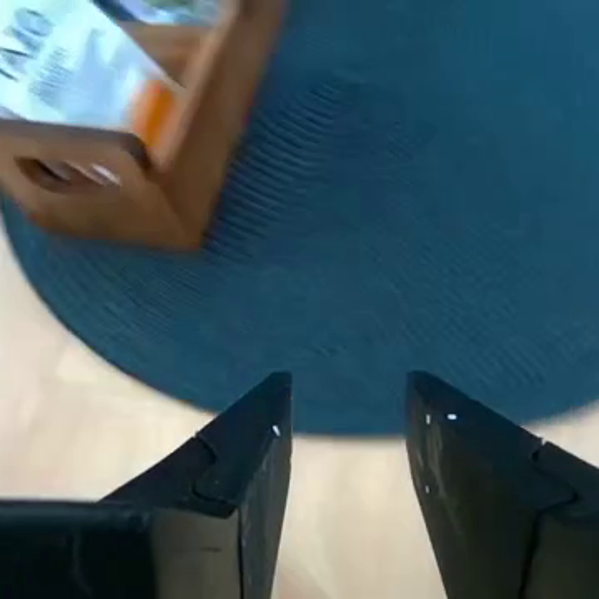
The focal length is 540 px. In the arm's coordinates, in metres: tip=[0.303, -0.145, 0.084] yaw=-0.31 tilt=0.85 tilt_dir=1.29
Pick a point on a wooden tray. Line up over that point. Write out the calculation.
Wooden tray: pixel (143, 205)
Going straight down, the gripper lands at: (326, 485)
Offset right in the picture ≈ -0.068 m
Offset up in the picture ≈ 0.101 m
Picture right, in the arm's axes = (cos(yaw), sin(yaw)) = (cos(-0.31), sin(-0.31)) = (0.952, -0.305)
Picture up, in the arm's axes = (-sin(yaw), cos(yaw)) = (0.305, 0.952)
Move = offset right × picture right + offset up × picture up = -0.068 × (0.952, -0.305) + 0.101 × (0.305, 0.952) = (-0.034, 0.117) m
Target = tip + move = (0.303, -0.145) + (-0.034, 0.117) = (0.269, -0.028) m
Distance to move = √((-0.034)² + 0.117²) = 0.122 m
Lined up to begin with (within 0.02 m)? 0.122 ≥ 0.02, so no
